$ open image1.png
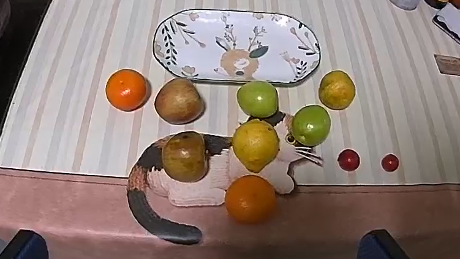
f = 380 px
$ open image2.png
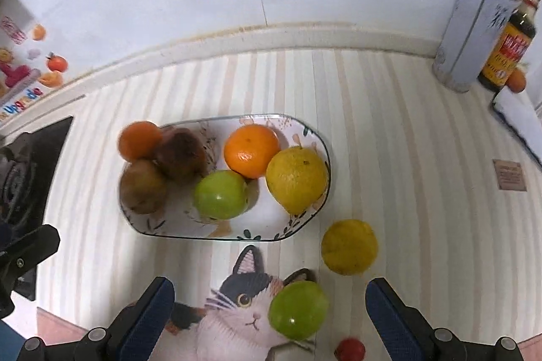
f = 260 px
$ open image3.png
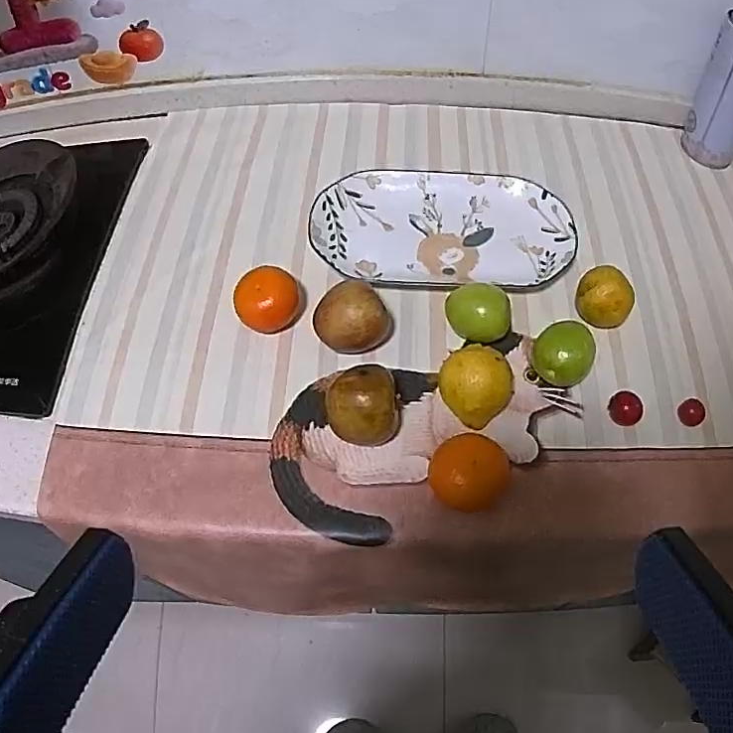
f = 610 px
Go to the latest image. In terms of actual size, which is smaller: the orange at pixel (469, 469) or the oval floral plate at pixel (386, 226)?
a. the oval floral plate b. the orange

b

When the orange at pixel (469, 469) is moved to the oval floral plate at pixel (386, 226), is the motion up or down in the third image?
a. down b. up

b

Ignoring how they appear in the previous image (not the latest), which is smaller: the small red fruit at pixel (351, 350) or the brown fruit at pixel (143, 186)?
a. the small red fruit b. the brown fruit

a

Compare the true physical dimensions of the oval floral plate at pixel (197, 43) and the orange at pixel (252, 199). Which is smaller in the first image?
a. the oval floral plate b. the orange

b

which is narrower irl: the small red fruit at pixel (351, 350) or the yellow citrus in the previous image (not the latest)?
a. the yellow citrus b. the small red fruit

b

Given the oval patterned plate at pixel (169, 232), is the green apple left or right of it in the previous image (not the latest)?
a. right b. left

a

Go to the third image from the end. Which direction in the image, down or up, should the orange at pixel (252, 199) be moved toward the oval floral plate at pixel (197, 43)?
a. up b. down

a

